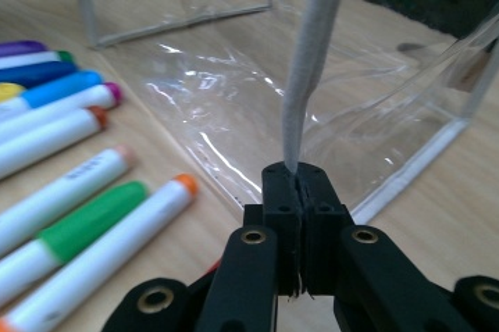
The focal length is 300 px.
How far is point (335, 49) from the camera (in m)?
0.304
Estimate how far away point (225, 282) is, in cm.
5.6
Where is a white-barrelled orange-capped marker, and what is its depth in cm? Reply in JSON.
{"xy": [36, 316], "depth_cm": 11.1}
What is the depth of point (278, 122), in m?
0.216
